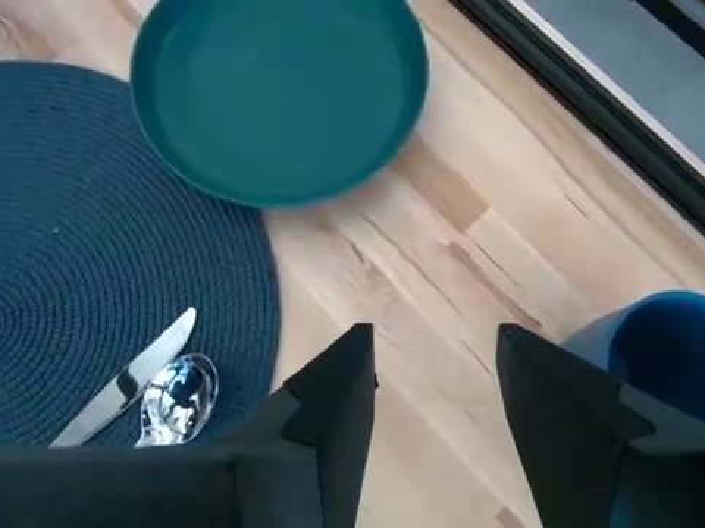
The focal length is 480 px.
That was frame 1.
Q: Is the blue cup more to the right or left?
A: right
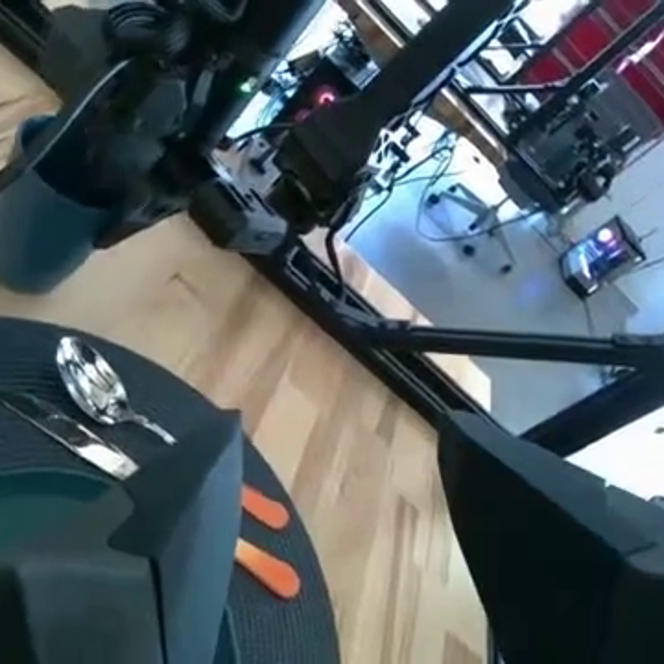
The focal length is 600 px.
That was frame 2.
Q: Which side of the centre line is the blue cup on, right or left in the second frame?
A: left
